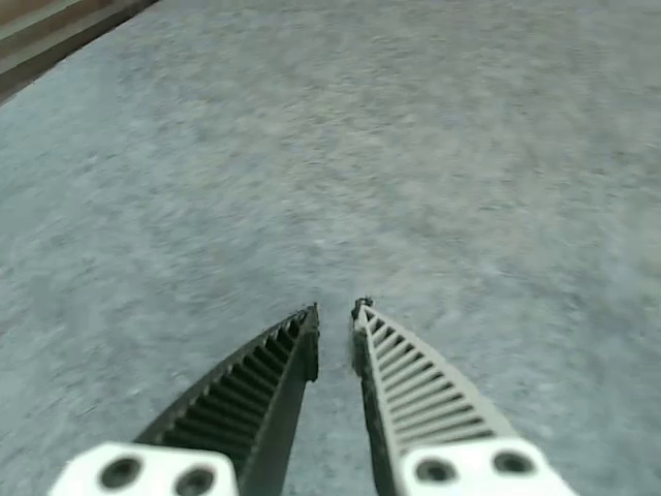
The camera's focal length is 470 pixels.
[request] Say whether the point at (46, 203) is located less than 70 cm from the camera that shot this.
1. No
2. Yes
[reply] 2
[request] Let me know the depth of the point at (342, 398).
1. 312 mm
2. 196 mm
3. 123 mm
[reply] 2
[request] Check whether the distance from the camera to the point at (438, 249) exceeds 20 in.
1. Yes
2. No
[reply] 2
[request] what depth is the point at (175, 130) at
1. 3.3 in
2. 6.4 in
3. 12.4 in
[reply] 3
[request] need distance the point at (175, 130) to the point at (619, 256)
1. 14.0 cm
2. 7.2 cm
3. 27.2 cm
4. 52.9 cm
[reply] 3
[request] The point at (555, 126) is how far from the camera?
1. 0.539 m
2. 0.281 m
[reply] 2
